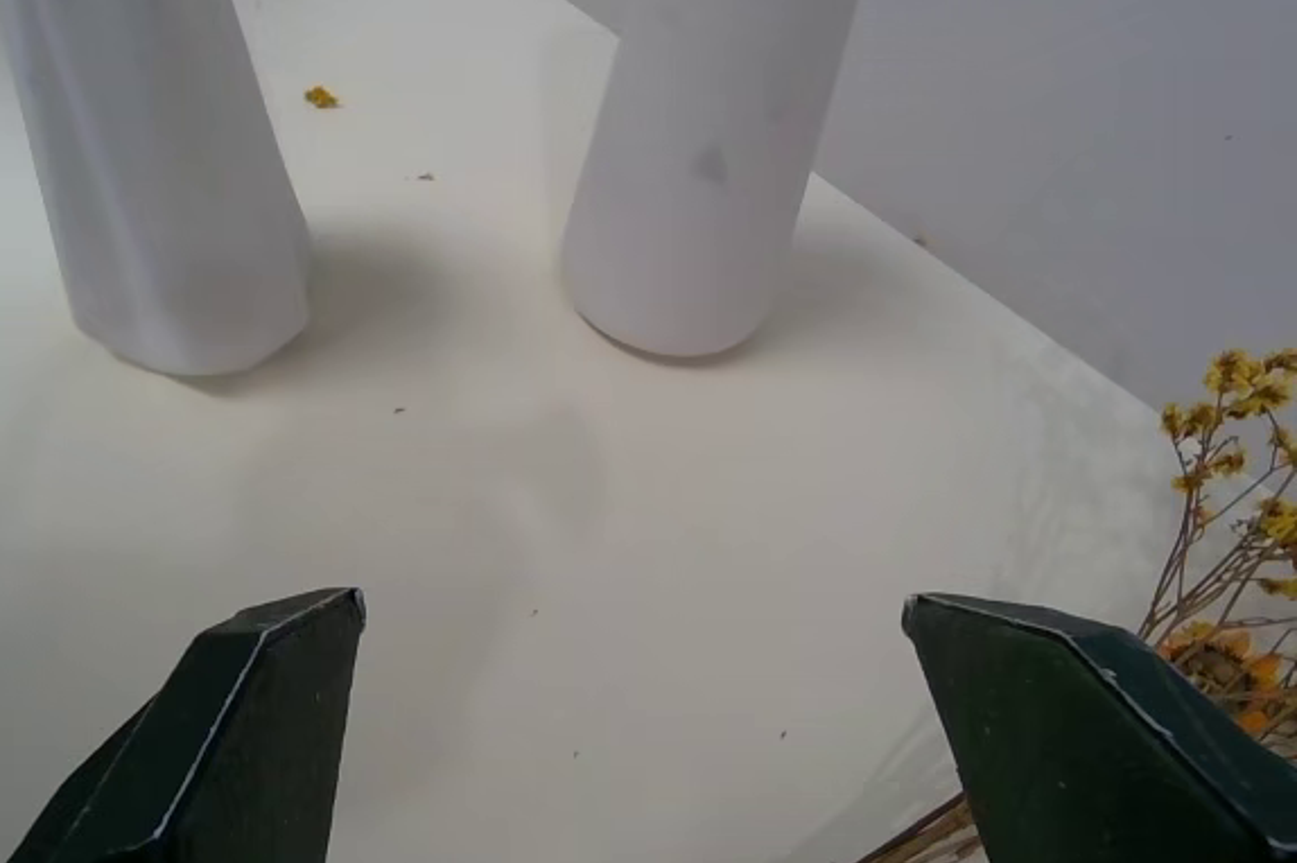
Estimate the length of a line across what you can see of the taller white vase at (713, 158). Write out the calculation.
True size ≈ 7.2 cm
Edges: (597, 127), (805, 183)
Size in pixels = sqrt((805 - 597)^2 + (183 - 127)^2) = 215 px
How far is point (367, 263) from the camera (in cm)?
34.5
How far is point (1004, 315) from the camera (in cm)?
40.7
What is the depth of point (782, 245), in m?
0.32
